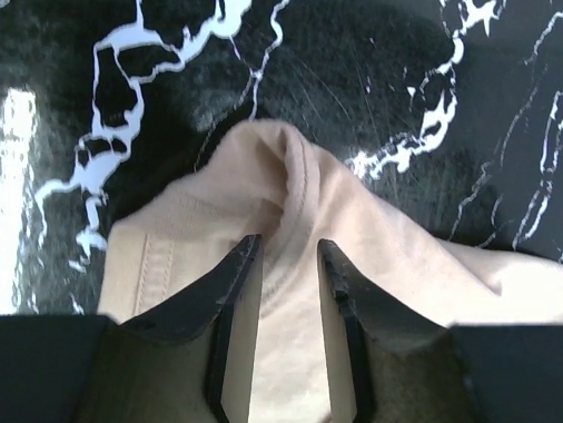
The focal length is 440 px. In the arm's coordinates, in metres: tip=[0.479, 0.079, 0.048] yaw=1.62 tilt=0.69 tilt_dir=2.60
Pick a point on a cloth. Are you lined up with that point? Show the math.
Cloth: pixel (269, 184)
Spot straight below the gripper: (275, 235)
Gap right in the image ≈ 0.000 m
Gap up in the image ≈ 0.018 m
Image right, in the arm's axes = (cos(yaw), sin(yaw)) = (cos(1.62), sin(1.62)) = (-0.049, 0.999)
Image up, in the arm's axes = (-sin(yaw), cos(yaw)) = (-0.999, -0.049)
Move = gap right * image right + gap up * image up = 0.000 * (-0.049, 0.999) + 0.018 * (-0.999, -0.049) = (-0.018, -0.001) m
New position = tip + move = (0.479, 0.079) + (-0.018, -0.001) = (0.461, 0.078) m
Length of the move = sqrt((-0.018)^2 + (-0.001)^2) = 0.018 m
Lined up (within 0.02 m)? 0.018 < 0.02, so yes
